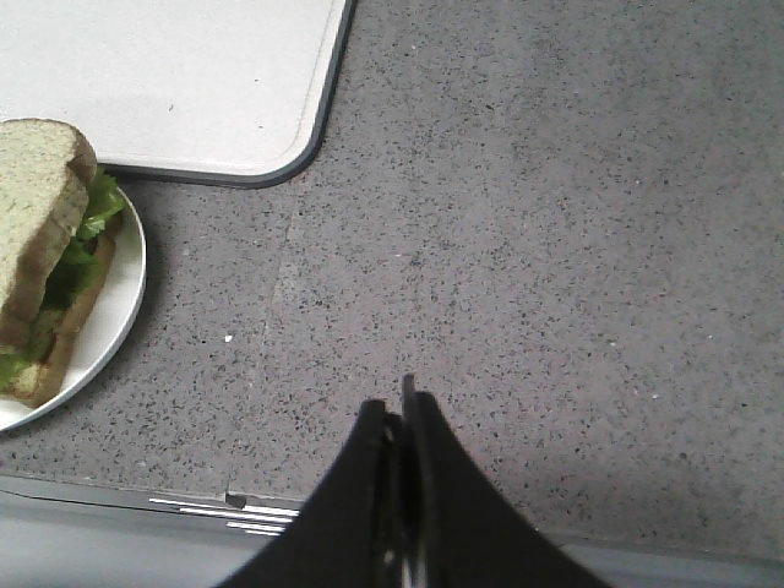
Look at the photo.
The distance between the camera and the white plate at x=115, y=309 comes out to 36 cm.
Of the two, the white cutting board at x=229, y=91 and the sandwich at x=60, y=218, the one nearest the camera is the sandwich.
